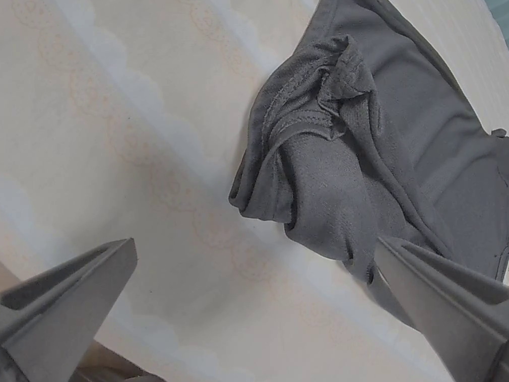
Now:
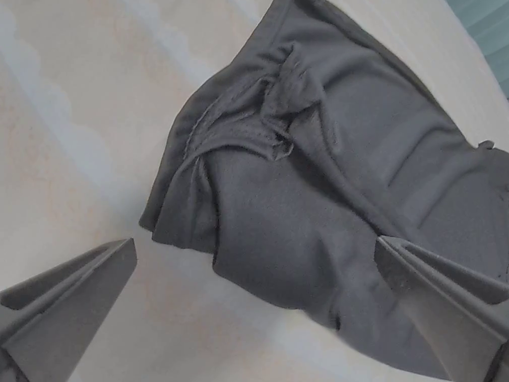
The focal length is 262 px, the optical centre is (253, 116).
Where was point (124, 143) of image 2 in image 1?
[212, 130]
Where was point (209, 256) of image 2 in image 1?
[283, 224]
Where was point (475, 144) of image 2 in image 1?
[489, 131]
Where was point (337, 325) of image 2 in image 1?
[370, 280]
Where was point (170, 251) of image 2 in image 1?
[252, 220]
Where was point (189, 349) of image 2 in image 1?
[263, 301]
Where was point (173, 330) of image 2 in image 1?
[253, 286]
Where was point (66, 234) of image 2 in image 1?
[168, 212]
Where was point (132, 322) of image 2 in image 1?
[222, 282]
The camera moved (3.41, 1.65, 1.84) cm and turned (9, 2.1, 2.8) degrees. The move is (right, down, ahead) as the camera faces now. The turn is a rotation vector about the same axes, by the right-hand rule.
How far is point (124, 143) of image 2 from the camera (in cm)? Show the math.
Match in image 1: (212, 130)
Lens distortion: too large to triangulate
Estimated depth ≈ 11.3 cm
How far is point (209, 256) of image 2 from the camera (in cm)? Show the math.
Match in image 1: (283, 224)
Lens distortion: too large to triangulate
Estimated depth ≈ 11.0 cm
